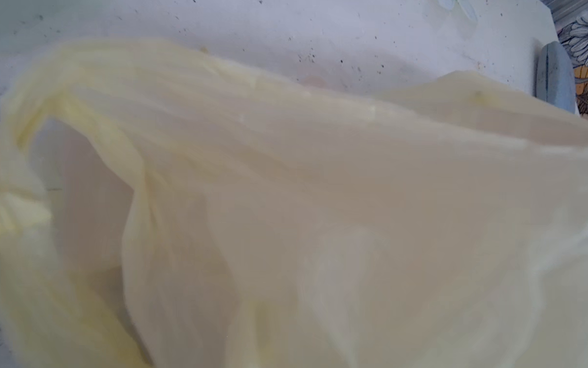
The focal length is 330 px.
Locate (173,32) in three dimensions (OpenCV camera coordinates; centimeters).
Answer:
(-7.6, -9.0, 21.9)

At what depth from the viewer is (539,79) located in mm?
478

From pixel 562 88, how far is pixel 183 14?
50.8 centimetres

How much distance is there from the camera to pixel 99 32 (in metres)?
0.20

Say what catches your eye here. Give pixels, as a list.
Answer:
- bag (366, 241)

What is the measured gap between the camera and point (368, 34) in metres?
0.32

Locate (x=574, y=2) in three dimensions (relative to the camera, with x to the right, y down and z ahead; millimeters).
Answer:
(549, -330, 610)

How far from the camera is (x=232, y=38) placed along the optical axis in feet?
0.78

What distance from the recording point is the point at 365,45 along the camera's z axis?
310 mm

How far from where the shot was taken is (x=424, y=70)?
1.145 feet

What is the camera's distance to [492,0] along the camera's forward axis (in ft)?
1.59

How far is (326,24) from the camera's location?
0.954 ft
